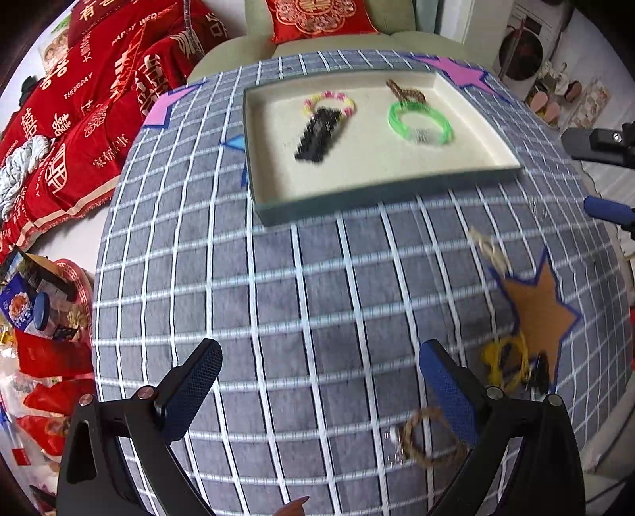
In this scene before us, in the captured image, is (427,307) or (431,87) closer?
(427,307)

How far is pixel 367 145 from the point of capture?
0.23 m

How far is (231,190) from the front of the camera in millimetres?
224

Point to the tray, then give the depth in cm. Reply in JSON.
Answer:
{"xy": [381, 191], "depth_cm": 18.9}

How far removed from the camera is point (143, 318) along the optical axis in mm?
185

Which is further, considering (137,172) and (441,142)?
(137,172)

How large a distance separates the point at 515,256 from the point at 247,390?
271 millimetres

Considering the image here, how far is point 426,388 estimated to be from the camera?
157mm

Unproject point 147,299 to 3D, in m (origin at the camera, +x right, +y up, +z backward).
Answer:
(-0.165, -0.027, -0.191)

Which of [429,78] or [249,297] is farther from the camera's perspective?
[429,78]

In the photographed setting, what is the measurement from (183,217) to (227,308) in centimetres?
11.2

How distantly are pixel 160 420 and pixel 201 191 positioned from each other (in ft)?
0.75

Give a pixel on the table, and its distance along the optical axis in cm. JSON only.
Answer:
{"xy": [278, 318], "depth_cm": 18.1}

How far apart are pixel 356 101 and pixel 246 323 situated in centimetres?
29.2

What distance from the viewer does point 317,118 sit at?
0.746 ft

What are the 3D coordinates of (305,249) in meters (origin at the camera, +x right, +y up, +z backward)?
(-0.012, 0.018, -0.198)

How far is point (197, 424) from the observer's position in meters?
0.15

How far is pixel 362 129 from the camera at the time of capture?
0.782 ft

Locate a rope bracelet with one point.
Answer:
[427,439]

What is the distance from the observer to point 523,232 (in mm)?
194
